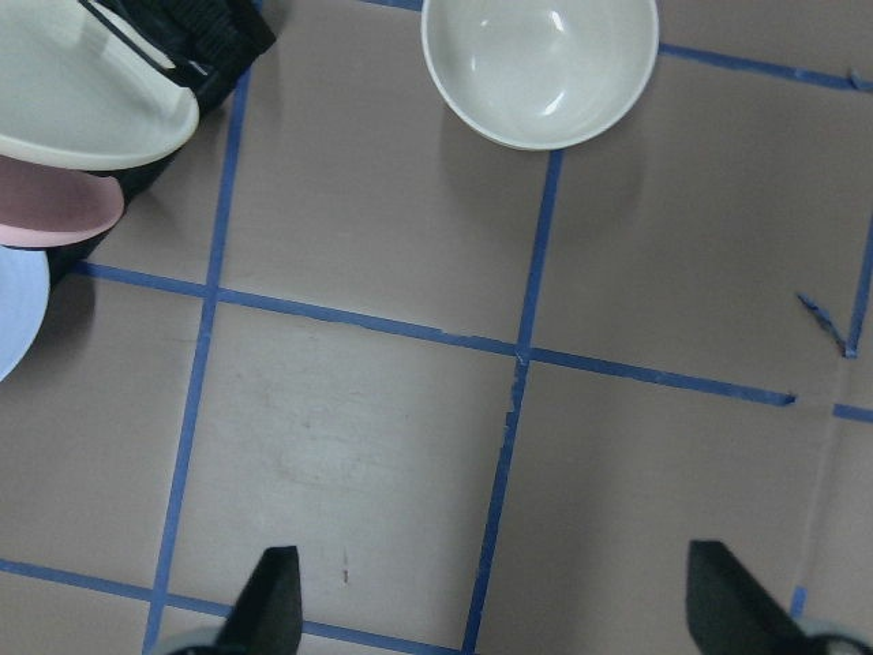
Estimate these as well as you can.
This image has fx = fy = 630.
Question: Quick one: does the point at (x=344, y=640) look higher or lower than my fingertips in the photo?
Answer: lower

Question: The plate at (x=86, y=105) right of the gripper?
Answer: no

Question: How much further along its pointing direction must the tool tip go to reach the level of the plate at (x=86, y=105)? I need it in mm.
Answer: 283 mm

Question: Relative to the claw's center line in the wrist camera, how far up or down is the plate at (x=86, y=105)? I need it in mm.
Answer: 179 mm up

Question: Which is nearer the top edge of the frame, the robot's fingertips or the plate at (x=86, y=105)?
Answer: the plate at (x=86, y=105)

